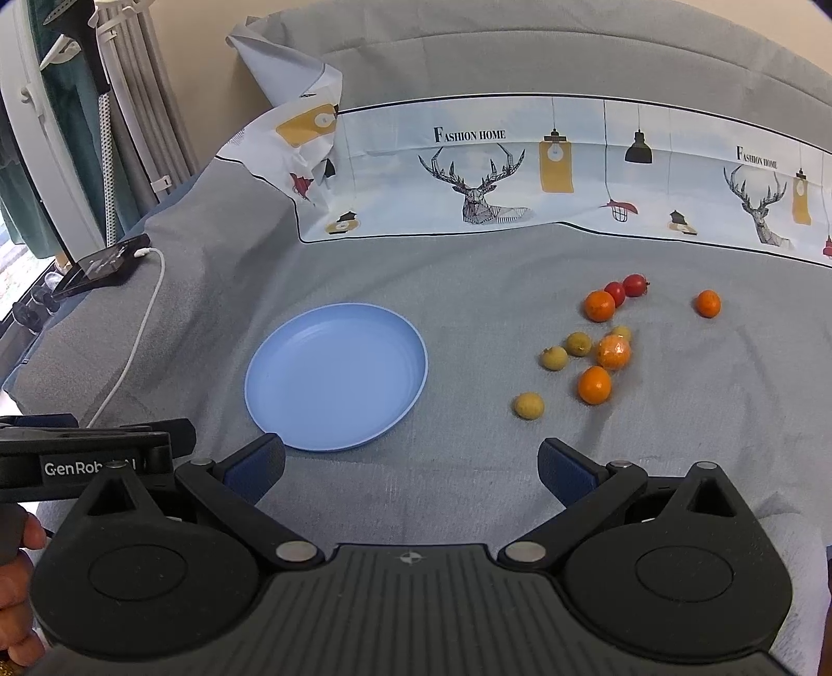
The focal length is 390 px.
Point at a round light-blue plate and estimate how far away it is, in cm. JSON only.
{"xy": [342, 372], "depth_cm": 41.3}
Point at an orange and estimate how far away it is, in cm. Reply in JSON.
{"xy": [596, 384], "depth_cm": 34.7}
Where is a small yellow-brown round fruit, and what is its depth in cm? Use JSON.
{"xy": [530, 407], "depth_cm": 35.0}
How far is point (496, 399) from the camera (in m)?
0.378
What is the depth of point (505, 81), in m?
0.539
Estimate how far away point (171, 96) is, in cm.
73.4
